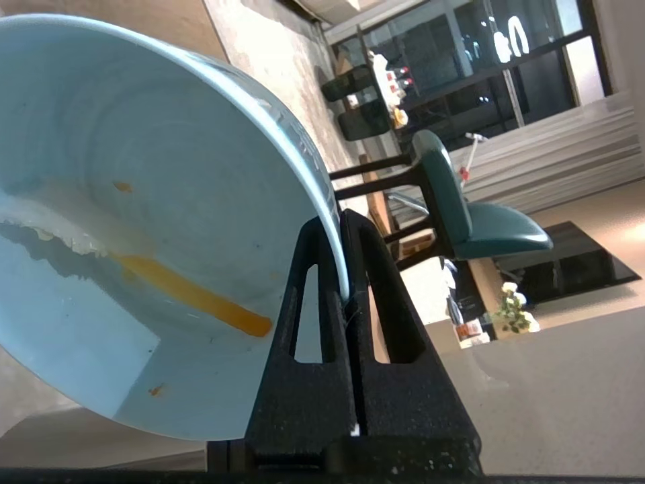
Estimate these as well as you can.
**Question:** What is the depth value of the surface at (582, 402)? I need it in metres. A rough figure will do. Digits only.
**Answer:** 0.52

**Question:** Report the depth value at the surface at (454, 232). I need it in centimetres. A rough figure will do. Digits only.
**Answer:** 134

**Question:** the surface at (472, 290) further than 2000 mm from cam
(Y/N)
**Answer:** Y.

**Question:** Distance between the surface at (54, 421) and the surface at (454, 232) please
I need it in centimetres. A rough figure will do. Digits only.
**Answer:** 113

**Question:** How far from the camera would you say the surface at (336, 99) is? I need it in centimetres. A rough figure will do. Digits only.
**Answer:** 325

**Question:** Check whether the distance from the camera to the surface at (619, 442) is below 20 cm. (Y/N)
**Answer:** N.

